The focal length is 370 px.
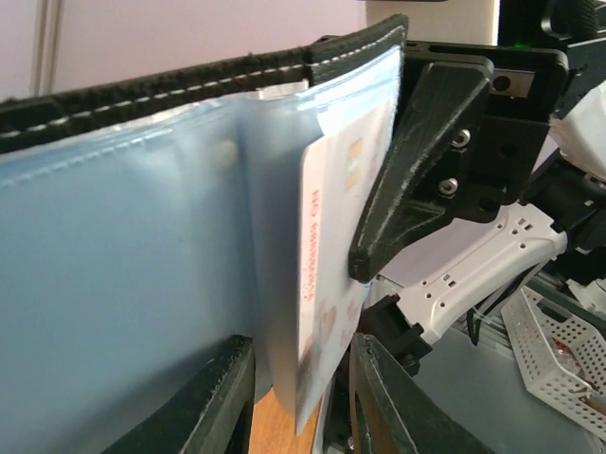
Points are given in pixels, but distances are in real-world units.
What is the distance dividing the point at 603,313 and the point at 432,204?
1.32m

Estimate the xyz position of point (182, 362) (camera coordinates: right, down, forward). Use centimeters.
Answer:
(-2.4, 2.8, 7.5)

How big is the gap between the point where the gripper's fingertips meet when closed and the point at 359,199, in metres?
0.04

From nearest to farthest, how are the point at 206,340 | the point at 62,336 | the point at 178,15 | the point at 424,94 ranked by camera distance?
the point at 62,336 → the point at 206,340 → the point at 424,94 → the point at 178,15

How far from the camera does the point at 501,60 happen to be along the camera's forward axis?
0.14m

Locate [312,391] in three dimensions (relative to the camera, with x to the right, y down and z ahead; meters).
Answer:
(0.004, 0.046, 0.102)

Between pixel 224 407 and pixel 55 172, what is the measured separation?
0.169 feet

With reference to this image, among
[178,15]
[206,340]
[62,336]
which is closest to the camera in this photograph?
[62,336]

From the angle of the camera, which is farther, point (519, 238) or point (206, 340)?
point (519, 238)

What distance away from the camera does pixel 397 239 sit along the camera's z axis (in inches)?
4.82

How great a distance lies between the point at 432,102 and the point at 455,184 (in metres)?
0.04

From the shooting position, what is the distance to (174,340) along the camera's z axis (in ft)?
0.23

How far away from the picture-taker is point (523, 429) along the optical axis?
1.976 ft

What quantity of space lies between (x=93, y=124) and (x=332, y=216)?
1.91 inches

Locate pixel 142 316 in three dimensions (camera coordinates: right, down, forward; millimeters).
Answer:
(-27, 16, 62)

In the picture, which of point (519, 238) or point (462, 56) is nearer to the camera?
point (462, 56)

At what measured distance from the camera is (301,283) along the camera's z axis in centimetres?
7.2

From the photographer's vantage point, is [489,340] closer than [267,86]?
No

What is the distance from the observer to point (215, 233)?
6.6 centimetres

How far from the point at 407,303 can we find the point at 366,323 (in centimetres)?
5.6

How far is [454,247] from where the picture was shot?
2.426ft

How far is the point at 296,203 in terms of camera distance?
0.219ft

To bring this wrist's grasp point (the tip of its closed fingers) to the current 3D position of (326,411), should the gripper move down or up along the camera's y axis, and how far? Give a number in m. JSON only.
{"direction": "down", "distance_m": 0.204}

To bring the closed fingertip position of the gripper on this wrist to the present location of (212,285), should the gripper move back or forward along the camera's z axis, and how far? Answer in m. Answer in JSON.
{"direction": "back", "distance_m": 0.024}

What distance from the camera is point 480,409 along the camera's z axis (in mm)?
597

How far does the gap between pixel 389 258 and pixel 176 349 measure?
74mm

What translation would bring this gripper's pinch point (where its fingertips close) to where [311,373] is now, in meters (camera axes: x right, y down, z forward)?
(0.003, 0.005, 0.002)
